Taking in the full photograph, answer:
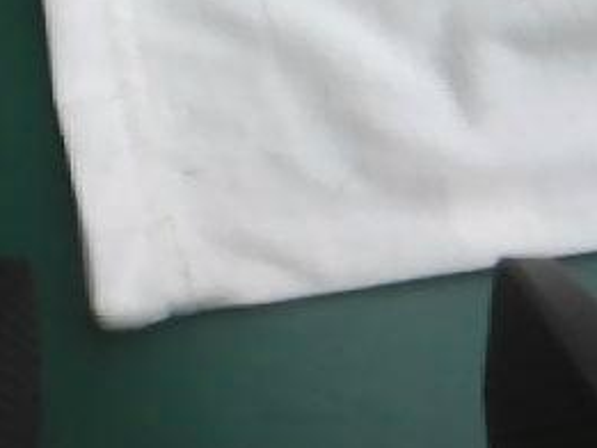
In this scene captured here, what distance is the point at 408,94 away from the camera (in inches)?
10.36

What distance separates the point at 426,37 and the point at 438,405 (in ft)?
0.277

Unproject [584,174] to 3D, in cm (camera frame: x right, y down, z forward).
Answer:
(6.5, -1.1, 26.1)

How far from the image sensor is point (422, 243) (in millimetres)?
252

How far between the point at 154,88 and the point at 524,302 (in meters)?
0.165

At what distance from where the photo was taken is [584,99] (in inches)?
10.51

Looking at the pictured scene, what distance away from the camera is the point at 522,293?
0.109m

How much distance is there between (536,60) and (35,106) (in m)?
0.118

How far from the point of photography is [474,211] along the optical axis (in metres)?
0.256

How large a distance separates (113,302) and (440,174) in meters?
0.078

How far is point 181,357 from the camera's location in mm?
242

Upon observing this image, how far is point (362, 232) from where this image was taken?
0.252 metres

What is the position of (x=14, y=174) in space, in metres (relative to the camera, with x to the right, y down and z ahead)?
(-0.063, -0.011, 0.249)

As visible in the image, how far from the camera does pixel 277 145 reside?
25.7cm

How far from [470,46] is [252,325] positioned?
8.4 cm

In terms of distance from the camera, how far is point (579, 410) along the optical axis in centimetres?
9.6

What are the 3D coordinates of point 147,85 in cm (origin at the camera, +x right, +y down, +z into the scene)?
(-3.5, -3.2, 25.8)

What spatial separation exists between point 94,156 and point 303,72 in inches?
2.05
